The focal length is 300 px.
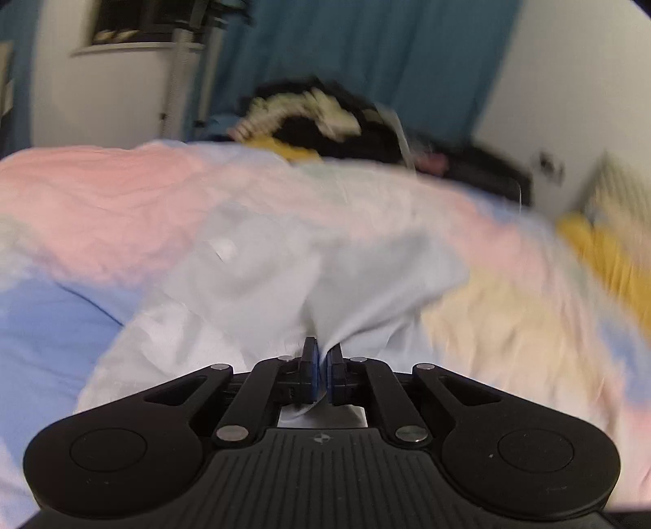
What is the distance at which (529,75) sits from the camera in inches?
48.18

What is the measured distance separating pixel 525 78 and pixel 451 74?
496 mm

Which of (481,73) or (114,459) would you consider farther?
(481,73)

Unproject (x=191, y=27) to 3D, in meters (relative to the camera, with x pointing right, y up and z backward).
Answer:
(-0.468, 0.876, -0.750)

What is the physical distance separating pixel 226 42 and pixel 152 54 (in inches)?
18.27

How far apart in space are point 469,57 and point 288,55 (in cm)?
109.2

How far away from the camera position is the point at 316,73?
50.35 inches

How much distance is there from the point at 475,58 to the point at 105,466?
2124mm

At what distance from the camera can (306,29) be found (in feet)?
3.631

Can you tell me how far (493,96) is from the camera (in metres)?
1.524

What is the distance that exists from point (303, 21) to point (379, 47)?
0.416m

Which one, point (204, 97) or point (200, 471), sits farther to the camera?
point (204, 97)

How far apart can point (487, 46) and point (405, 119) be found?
0.810 metres

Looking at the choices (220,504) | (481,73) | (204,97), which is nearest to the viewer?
(220,504)

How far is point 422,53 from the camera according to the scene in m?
1.290

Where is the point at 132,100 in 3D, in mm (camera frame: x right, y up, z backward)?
(-909, 822, -1075)

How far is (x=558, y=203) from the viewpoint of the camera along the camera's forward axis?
1199mm

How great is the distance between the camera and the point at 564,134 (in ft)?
3.600

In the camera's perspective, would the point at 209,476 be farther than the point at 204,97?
No

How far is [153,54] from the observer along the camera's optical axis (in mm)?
979

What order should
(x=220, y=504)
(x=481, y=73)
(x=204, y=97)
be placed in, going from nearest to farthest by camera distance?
(x=220, y=504) < (x=204, y=97) < (x=481, y=73)

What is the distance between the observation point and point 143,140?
1209mm

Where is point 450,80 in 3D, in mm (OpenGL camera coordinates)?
(758, 1138, -1429)
